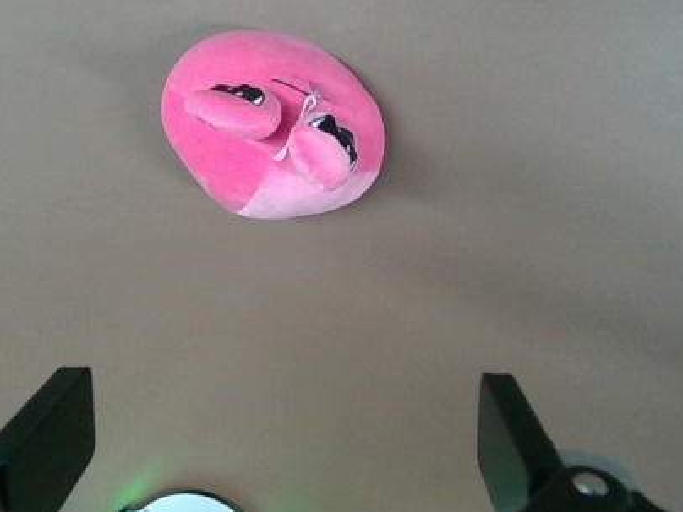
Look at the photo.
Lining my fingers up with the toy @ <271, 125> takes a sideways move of 27 millimetres to the left.
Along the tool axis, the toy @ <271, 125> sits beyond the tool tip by 268 millimetres.
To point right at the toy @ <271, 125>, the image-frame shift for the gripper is up.
